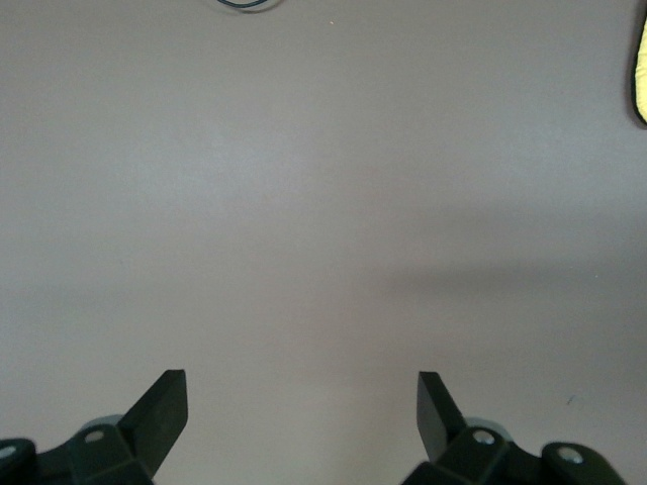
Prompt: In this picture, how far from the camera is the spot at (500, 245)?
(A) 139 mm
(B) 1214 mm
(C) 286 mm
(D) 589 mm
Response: D

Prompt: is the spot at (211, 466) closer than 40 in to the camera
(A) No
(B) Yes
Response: B

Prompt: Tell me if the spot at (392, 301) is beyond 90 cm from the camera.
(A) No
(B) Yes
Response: A

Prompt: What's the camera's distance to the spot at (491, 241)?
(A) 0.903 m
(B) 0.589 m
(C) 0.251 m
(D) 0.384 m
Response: B

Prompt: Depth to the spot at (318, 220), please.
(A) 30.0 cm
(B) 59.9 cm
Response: B

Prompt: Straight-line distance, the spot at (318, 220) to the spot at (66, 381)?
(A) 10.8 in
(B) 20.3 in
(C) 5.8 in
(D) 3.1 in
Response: B

